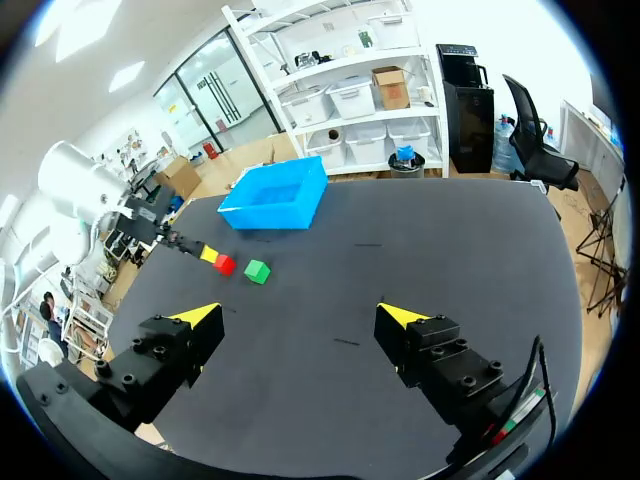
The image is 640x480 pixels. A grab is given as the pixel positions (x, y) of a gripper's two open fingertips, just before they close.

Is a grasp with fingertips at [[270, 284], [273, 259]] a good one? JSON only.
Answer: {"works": false, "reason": "slips"}

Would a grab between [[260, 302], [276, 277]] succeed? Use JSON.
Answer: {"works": false, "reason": "misses"}

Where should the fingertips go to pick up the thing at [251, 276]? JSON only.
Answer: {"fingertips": [[252, 286], [268, 264]]}

